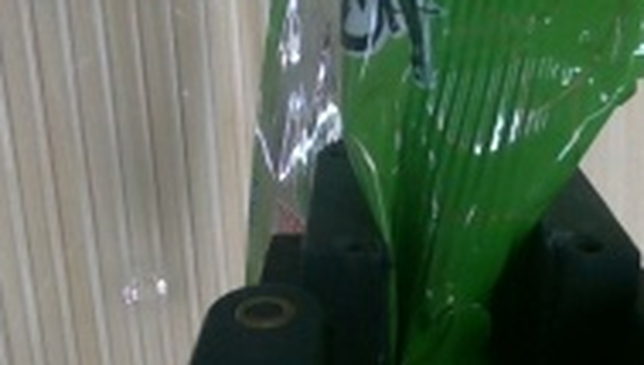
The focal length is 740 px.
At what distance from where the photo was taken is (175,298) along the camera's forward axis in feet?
0.850

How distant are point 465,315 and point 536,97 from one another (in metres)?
0.022

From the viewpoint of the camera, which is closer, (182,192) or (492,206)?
(492,206)

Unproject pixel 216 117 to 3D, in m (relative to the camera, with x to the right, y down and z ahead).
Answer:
(-0.034, -0.022, 0.247)

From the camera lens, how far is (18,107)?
232 mm

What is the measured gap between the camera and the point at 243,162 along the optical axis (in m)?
0.253

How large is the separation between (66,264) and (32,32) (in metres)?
0.075

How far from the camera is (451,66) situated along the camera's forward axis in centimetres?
6.3

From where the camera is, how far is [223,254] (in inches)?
10.22

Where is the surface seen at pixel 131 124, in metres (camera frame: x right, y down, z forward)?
(-0.061, -0.019, 0.241)

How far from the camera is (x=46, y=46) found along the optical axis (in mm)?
230

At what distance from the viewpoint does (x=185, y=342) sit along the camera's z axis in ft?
0.866

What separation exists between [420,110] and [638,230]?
267 mm

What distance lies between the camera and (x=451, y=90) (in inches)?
2.51

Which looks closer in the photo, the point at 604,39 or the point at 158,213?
the point at 604,39

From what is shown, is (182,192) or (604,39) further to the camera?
(182,192)

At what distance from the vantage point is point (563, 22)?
0.061m

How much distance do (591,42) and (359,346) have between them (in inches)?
1.32

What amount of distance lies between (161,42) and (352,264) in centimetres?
18.7

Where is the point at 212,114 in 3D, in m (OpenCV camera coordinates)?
(-0.036, -0.023, 0.247)
